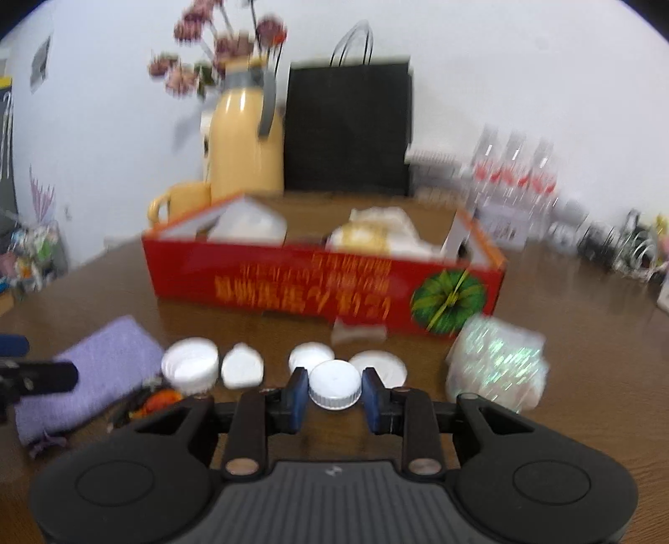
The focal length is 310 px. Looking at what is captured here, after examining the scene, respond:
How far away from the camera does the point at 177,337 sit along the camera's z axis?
239 millimetres

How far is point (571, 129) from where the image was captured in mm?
451

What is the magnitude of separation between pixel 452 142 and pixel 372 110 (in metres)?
0.196

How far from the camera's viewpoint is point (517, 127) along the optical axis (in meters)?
0.502

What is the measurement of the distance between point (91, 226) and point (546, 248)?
167.7cm

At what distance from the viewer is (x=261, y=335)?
0.248m

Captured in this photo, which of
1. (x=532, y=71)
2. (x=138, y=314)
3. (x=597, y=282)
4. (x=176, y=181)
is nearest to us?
(x=138, y=314)

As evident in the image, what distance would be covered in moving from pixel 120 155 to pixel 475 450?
1289 millimetres

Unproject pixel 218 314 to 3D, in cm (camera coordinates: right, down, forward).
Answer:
(-10.6, 1.2, 27.0)

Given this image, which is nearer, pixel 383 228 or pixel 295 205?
pixel 383 228

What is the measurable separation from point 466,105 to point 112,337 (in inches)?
28.25

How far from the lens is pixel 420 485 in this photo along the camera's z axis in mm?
50

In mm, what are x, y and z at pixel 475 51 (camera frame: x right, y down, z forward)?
(300, -533, 449)

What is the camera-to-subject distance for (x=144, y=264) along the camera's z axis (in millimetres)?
382

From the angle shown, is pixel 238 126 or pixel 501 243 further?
pixel 501 243

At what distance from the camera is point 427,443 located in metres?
0.065

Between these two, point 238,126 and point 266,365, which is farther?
point 238,126

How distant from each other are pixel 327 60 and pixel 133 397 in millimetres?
736

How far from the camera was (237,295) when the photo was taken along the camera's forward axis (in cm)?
26.6

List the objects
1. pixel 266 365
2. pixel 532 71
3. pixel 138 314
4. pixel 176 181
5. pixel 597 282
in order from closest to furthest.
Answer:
pixel 266 365 → pixel 138 314 → pixel 597 282 → pixel 532 71 → pixel 176 181

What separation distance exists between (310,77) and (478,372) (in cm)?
61.6

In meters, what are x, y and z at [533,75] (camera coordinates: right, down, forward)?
(0.425, -0.485, 0.427)

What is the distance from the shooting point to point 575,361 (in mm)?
220
